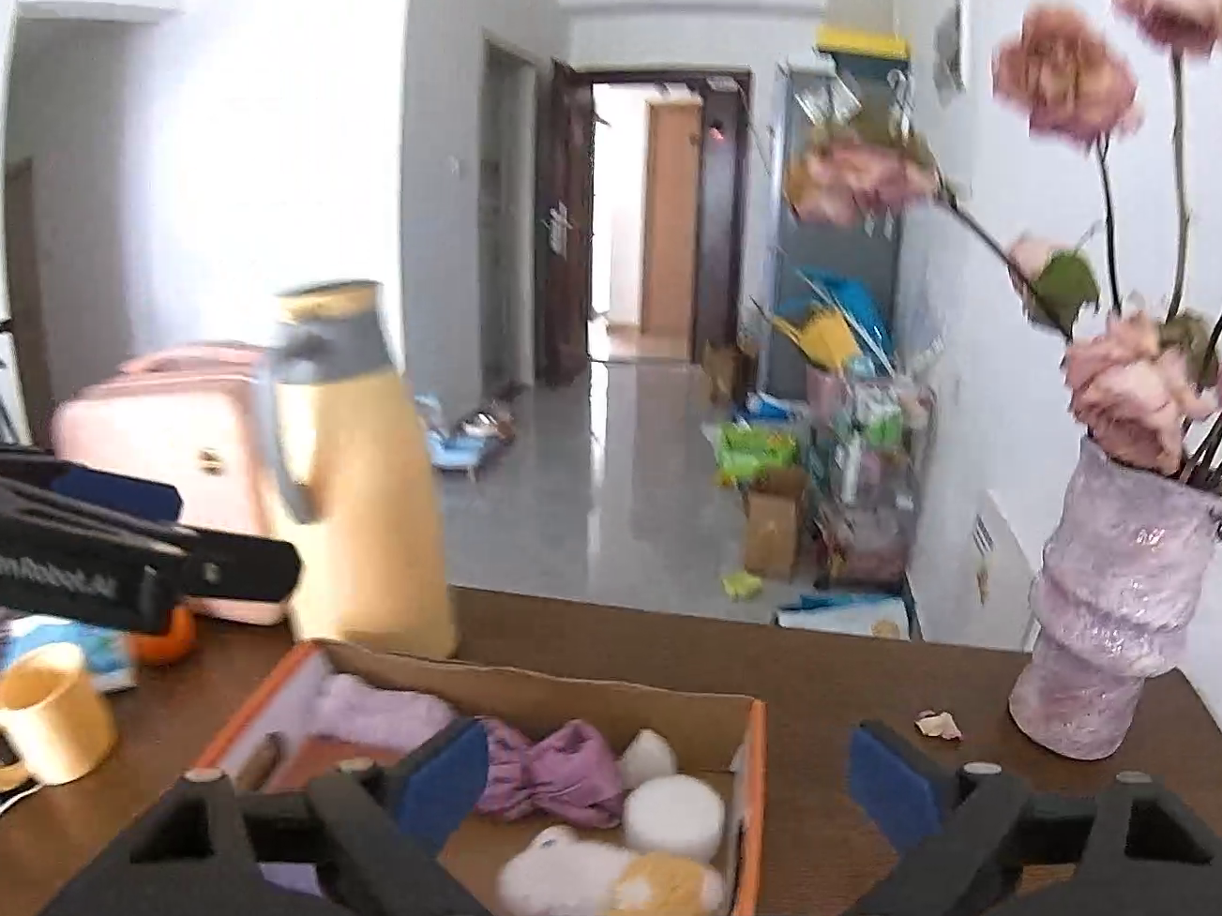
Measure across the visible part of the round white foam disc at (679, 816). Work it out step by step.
Physical size: about 6.1 cm
Edges: (624, 807), (725, 824)
Size in the image = sqrt((725 - 624)^2 + (824 - 807)^2) = 102 px
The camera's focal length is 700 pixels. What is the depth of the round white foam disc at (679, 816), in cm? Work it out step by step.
Depth = focal length * physical size / size in the image = 700 * 6.1 / 102 = 41.9 cm
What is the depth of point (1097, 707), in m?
0.455
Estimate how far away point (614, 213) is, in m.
4.519
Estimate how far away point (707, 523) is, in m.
2.619
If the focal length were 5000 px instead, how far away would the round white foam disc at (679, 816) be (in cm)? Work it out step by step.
Depth = focal length * physical size / size in the image = 5000 * 6.1 / 102 = 299.0 cm
